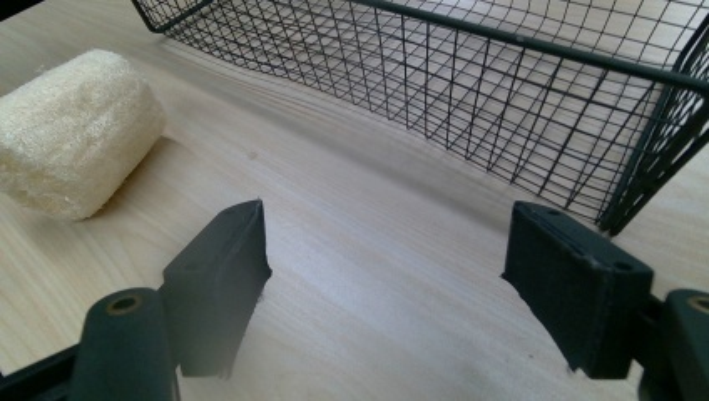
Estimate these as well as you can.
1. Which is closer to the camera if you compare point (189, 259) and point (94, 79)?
point (189, 259)
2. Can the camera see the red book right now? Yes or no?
no
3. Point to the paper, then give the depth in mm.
not visible
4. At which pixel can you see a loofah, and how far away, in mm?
(71, 132), 177 mm
